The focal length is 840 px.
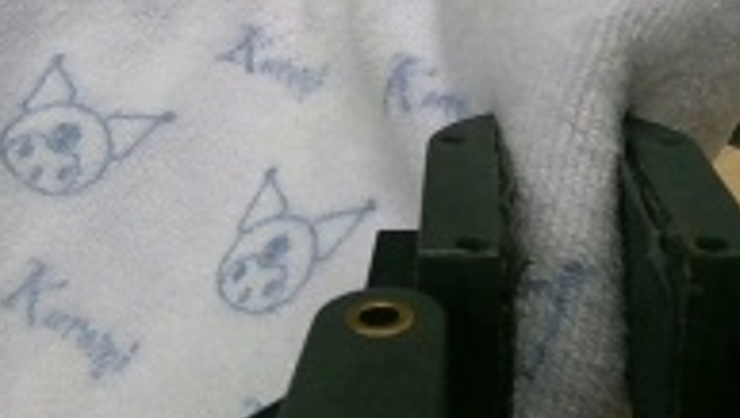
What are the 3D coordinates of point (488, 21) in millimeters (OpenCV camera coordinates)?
(16, -25, 110)

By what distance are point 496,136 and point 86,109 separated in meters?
0.086

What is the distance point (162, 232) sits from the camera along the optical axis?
0.141 meters

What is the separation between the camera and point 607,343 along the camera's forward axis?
0.086 metres

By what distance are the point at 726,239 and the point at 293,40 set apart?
0.106m

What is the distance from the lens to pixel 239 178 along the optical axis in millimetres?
144

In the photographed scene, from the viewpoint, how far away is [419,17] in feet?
0.439

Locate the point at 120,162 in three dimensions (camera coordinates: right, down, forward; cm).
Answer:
(-4.2, -0.8, 14.9)

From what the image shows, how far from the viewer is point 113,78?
6.20 inches

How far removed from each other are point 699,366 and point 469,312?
0.069 feet

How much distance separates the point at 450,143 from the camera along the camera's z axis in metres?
0.096

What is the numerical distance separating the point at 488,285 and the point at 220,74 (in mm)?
98

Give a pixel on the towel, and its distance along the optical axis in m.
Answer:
(113, 193), 0.146 m

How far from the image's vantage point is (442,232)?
3.06 inches

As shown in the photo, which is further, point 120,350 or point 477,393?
point 120,350

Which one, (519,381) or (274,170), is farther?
(274,170)

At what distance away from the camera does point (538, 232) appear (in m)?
0.089
